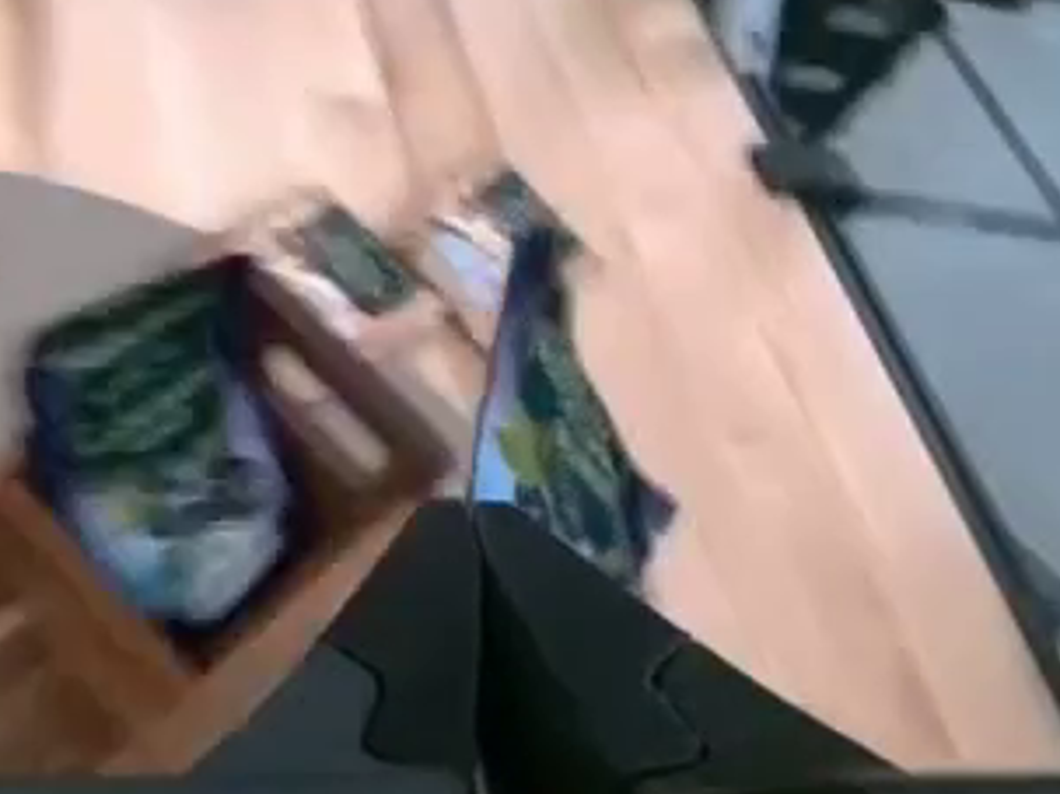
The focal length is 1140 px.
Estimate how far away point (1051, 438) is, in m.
1.853
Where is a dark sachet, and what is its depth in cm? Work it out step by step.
Location: (155, 442)
Edge pixels: (123, 295), (197, 630)
Span in the image = sqrt((197 - 123)^2 + (630 - 295)^2) = 343 px
Physical span: about 8.1 cm
Depth = focal length * physical span / span in the image = 1140 * 8.1 / 343 = 26.9 cm
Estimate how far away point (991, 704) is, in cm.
37.4
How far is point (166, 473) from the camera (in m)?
0.269
